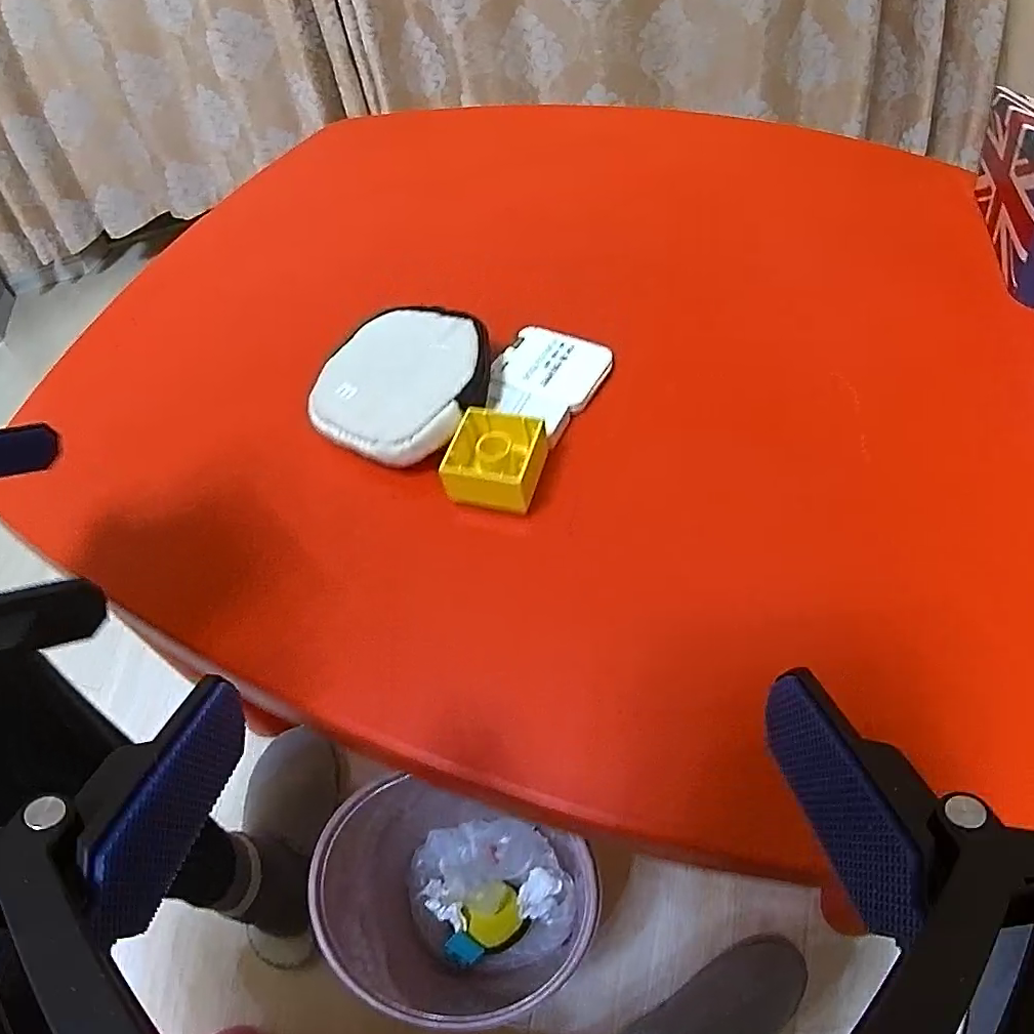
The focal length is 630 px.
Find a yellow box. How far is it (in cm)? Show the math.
Pixel: (497, 460)
Opposite edges: (481, 508), (505, 413)
Size in the image = sqrt((505 - 481)^2 + (508 - 413)^2) = 98 px
True size ≈ 3.8 cm
Distance = focal length * true size / size in the image = 630 * 3.8 / 98 = 24.4 cm
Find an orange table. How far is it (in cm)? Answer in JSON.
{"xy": [707, 250], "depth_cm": 32.1}
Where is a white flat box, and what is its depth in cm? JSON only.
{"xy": [559, 373], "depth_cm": 26.9}
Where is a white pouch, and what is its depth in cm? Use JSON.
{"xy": [395, 388], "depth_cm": 25.9}
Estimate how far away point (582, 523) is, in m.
0.23
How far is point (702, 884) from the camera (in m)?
0.52
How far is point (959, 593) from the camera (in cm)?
18.4
